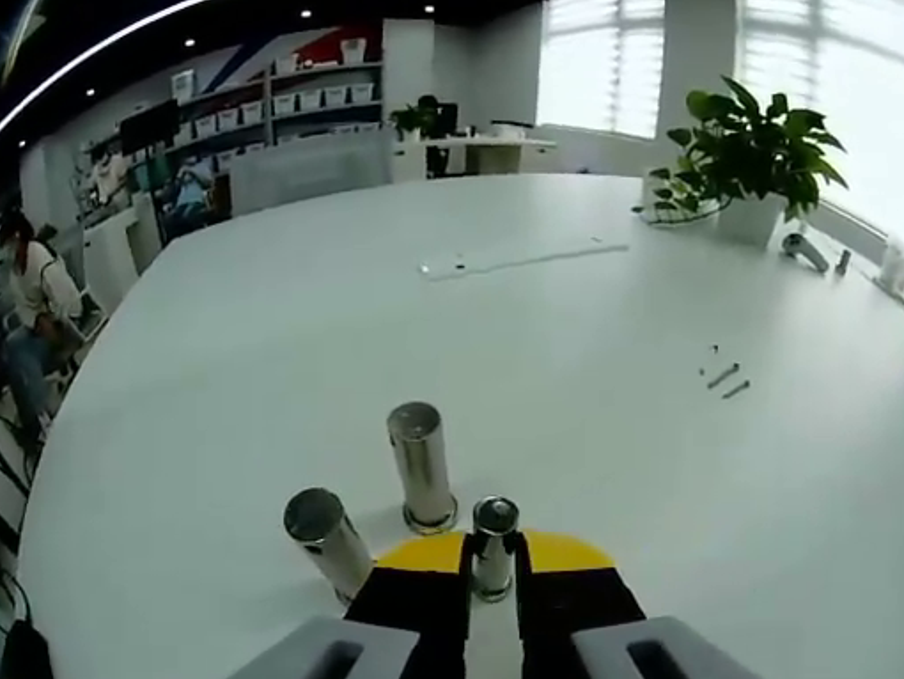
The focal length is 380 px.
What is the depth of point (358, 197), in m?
0.723
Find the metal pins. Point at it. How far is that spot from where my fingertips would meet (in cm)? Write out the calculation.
Where the fingertips would meet: pixel (498, 545), depth ≈ 11.6 cm
Metal pins: pixel (422, 458), depth ≈ 13.2 cm
Ahead = object depth - fingertip depth = 13.2 - 11.6 = 1.6 cm
Right of the fingertips ≈ -2.7 cm
Down from the fingertips ≈ -2.7 cm
Straight-line distance = √(ahead² + right² + down²) = √(1.6² + (-2.7)² + (-2.7)²) = 4.1 cm
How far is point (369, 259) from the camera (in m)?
0.419
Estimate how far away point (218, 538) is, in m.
0.141
